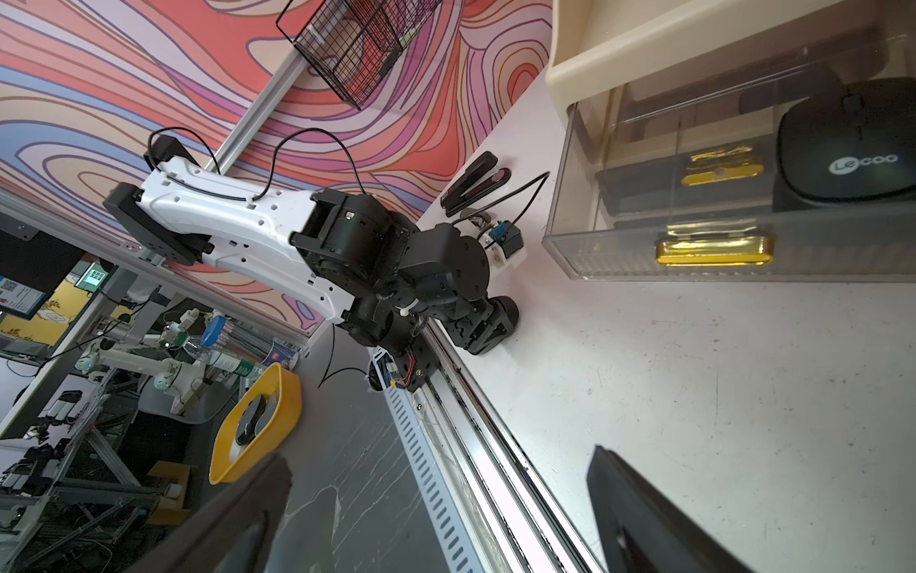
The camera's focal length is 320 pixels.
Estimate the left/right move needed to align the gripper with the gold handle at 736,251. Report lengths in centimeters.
16.8 cm right

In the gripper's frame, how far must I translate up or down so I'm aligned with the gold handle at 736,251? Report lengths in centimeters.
2.2 cm up

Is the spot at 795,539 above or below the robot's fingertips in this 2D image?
below

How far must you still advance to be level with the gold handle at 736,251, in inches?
4.4 in

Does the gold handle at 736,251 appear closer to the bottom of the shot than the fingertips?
no

